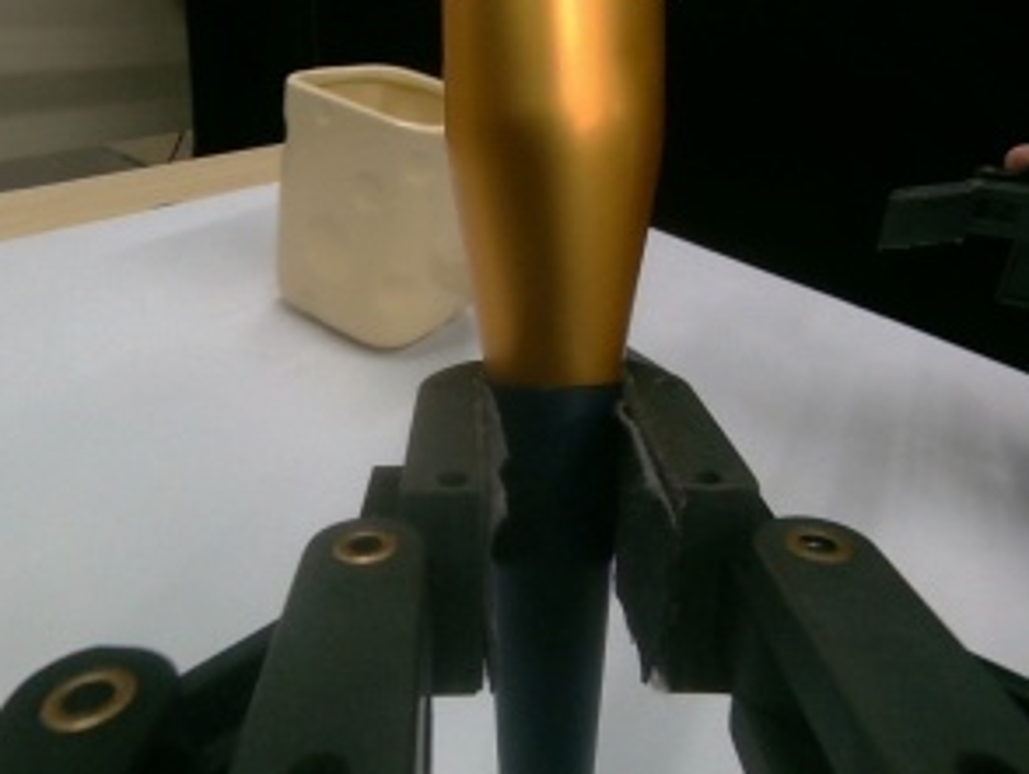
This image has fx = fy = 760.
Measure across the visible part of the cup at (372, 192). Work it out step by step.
Real size: about 13.3 cm
Edges: (372, 68), (372, 344)
Apparent size = 344 - 68 = 276 px
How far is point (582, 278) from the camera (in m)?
0.077
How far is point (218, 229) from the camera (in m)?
0.429
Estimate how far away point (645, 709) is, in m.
0.222
